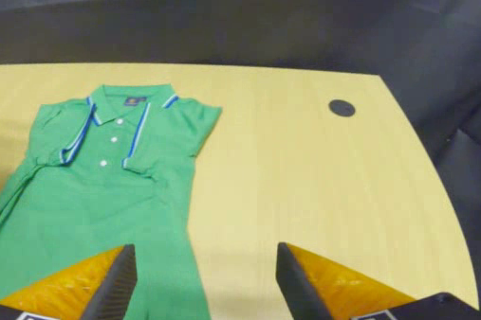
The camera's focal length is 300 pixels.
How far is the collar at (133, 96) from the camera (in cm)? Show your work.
Real span ≈ 16.1 cm
Endpoints: (93, 107), (171, 86)
Span in pixels = sqrt((171 - 93)^2 + (107 - 86)^2) = 81 px
Depth = focal length * real span / span in pixels = 300 * 16.1 / 81 = 59.6 cm
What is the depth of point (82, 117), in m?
0.535
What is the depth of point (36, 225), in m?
0.342
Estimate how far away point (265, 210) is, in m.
0.369
